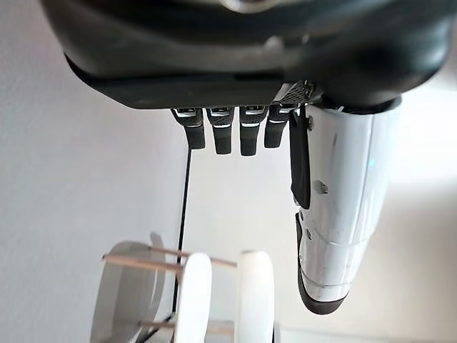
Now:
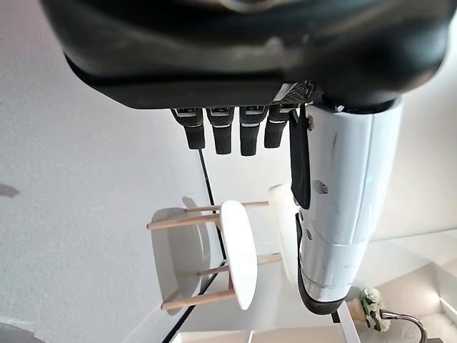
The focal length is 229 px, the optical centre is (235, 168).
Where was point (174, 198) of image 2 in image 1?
[142, 231]
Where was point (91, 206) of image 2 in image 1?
[54, 222]
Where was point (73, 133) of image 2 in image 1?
[67, 145]
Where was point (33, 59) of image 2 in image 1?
[59, 70]
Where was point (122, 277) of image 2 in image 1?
[54, 311]
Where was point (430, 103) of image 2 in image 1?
[407, 210]
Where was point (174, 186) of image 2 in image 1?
[147, 220]
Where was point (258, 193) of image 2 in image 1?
[229, 249]
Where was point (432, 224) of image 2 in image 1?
[392, 332]
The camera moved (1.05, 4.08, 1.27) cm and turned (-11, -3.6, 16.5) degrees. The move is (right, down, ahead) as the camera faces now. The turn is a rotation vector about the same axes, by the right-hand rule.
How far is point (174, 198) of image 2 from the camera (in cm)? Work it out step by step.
In image 1: (142, 231)
Lens distortion: small
With the camera's turn undone = (142, 231) rotated by (11, 3.6, -16.5) degrees = (176, 205)
Disparity in y = 205 − 198 = 7 px, too small to triangulate
Estimated depth ≈ 112.4 cm
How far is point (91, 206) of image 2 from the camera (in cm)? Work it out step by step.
In image 1: (54, 222)
Lens distortion: small
With the camera's turn undone = (54, 222) rotated by (11, 3.6, -16.5) degrees = (98, 219)
Disparity in y = 219 − 206 = 13 px
Pixels from centre = 219 − 168 = 51 px
Depth = (focal length × move down − pixels from centre × move ahead) / disparity = (229 × 4.08 − 51 × 1.27) / 13 = (934.32 − 64.77) / 13 = 869.55 / 13 = 66.9 cm
